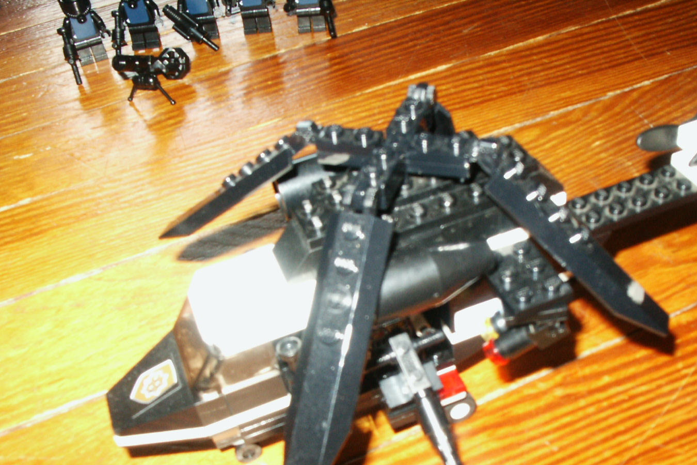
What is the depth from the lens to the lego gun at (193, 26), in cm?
42.2
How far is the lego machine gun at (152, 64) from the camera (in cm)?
39.4
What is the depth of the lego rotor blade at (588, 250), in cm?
21.2
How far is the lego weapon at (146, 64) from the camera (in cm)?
39.4
